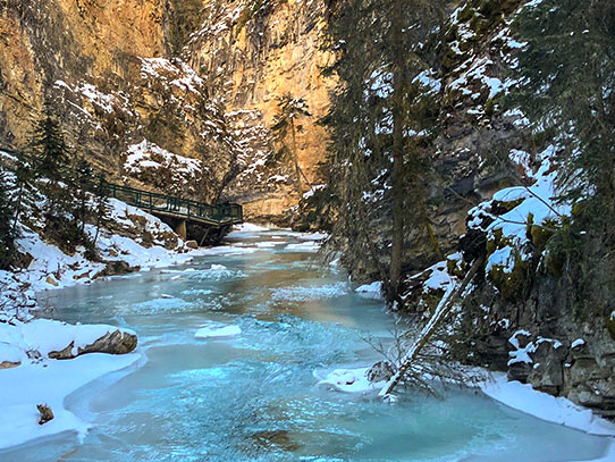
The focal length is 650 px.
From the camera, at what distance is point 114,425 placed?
9.19 metres

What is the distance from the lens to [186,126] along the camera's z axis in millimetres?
47285

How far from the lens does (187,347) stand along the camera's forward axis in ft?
45.1

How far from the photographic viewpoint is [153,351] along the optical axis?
13.4m

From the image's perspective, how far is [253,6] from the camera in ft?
166

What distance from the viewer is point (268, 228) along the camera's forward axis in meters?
47.3

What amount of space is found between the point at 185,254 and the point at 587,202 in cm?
2586

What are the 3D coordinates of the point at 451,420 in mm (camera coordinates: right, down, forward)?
(2028, 2788, 10277)

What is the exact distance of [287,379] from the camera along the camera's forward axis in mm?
11779

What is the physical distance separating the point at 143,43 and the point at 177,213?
1807 cm

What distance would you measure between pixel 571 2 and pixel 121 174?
3418cm

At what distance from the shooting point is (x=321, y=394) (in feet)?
36.4

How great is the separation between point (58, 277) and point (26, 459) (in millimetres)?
16109

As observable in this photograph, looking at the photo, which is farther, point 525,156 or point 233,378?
point 525,156

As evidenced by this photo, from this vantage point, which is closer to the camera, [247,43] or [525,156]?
[525,156]

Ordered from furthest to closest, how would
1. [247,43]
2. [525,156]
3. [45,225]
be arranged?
[247,43] → [45,225] → [525,156]

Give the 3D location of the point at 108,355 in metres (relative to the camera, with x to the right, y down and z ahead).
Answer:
(-3.97, 2.47, 12.56)

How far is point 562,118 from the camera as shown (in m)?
10.1

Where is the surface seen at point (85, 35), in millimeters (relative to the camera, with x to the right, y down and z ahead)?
(-14709, -12918, 41035)

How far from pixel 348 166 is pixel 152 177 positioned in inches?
1049

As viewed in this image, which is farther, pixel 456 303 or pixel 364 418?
pixel 456 303

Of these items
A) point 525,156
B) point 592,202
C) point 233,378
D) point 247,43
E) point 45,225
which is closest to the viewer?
point 592,202

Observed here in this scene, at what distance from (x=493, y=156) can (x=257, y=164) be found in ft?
115
